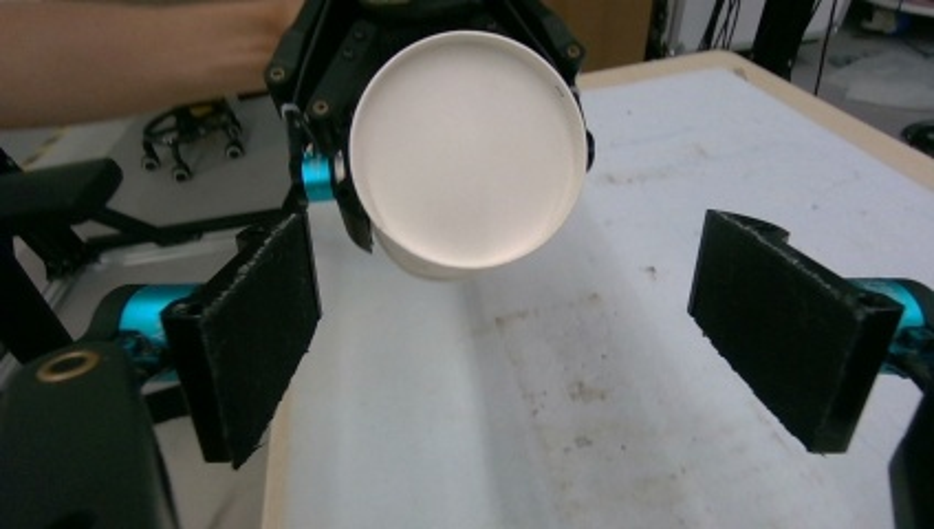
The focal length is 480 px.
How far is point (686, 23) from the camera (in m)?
1.83
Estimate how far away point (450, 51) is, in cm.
12.9
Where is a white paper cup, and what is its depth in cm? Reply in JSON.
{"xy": [468, 133], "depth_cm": 13.3}
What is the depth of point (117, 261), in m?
1.46
